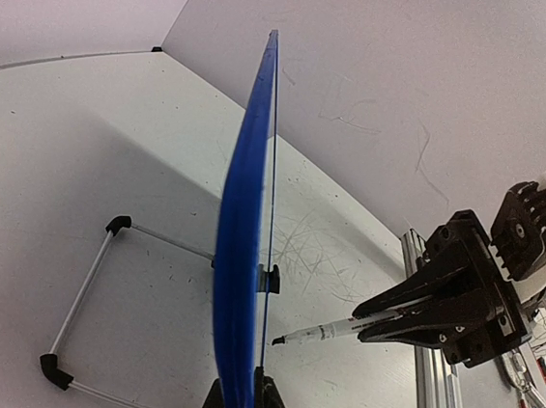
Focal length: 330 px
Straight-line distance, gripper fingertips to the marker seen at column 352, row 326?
Close to 10.6 centimetres.
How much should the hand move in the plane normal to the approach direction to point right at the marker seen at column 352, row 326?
You'd move 6.1 centimetres to the right and 4.5 centimetres down.
